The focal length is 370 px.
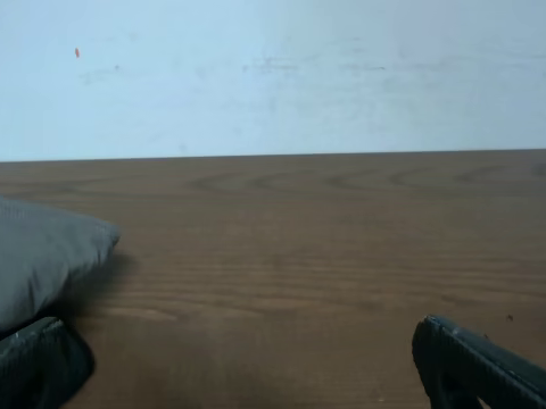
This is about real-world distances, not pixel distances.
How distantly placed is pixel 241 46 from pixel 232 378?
0.439m

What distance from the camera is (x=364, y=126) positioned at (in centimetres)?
61.6

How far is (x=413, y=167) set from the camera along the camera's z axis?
23.51 inches

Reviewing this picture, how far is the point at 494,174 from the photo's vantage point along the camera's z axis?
58.6cm

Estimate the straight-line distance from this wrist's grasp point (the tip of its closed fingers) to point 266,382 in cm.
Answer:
19.6

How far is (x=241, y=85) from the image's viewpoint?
55.4cm

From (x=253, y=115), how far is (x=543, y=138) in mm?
507

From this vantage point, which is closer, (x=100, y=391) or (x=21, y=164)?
(x=100, y=391)

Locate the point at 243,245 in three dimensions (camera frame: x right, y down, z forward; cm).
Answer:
(-3.3, 4.6, 40.5)

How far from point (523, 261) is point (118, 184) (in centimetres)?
50.1

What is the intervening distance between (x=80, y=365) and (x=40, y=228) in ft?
0.338

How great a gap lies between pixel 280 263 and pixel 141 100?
1.116ft

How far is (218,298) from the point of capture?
0.335 meters

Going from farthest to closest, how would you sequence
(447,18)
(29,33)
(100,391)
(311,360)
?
(447,18) > (29,33) > (311,360) > (100,391)

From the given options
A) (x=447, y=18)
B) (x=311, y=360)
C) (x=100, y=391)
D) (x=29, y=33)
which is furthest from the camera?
(x=447, y=18)

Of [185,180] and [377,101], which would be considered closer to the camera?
[185,180]

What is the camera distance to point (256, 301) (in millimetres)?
334

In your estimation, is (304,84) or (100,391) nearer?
(100,391)

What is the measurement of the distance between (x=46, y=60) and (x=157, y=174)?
0.223 meters

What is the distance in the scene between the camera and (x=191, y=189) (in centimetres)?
51.1

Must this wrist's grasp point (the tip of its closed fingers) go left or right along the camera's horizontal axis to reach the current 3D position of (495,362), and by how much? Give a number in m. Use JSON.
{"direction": "right", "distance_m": 0.050}

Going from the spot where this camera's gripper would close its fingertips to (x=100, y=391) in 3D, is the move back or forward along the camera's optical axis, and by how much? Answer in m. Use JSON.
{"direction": "forward", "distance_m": 0.156}

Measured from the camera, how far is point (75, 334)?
28.8cm

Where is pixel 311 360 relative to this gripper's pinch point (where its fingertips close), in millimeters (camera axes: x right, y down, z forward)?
(37, 86, 190)

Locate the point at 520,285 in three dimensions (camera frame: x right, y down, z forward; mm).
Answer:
(236, 78, 372)

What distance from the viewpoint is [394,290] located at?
1.171 feet

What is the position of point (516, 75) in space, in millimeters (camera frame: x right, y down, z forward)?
(381, -203, 608)
